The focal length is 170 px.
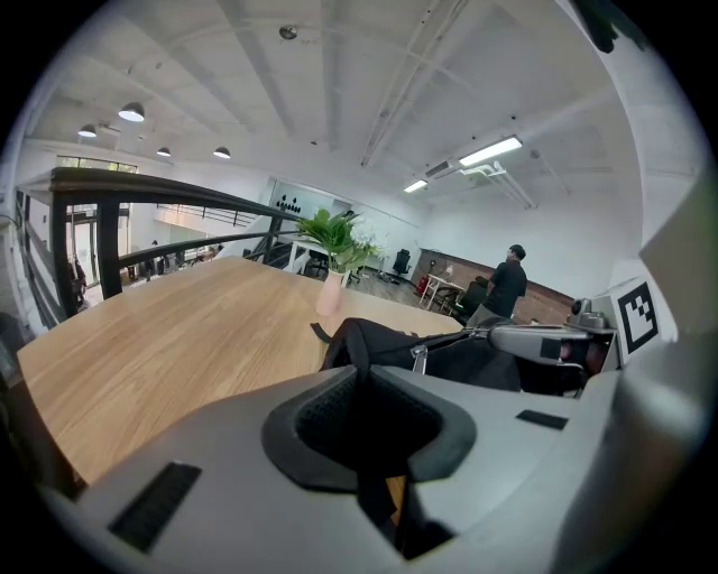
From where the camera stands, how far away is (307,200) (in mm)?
5327

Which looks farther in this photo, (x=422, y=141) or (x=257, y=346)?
(x=422, y=141)

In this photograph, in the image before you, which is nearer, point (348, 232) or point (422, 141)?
point (348, 232)

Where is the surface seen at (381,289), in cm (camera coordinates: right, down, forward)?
(52.9, 11.7, 391.2)

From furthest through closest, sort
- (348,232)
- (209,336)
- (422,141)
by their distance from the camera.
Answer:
(422,141) > (348,232) > (209,336)

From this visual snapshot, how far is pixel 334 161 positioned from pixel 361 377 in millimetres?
6195

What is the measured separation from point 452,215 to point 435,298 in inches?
96.14

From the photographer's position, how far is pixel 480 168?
2.050 meters

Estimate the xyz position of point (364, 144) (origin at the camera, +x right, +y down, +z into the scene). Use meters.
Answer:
(0.126, -3.779, 3.754)

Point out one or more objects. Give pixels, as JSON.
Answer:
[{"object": "bag", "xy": [370, 336]}, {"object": "person", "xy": [507, 279]}]

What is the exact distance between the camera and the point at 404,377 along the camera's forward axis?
0.272 ft

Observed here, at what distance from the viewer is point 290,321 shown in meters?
0.382

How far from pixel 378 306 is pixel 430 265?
15.428ft

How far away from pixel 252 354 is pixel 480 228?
446.4 cm

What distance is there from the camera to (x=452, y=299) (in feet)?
11.501

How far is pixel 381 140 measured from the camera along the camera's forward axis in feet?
10.365

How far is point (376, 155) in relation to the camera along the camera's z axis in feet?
12.974

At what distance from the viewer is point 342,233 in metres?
0.379
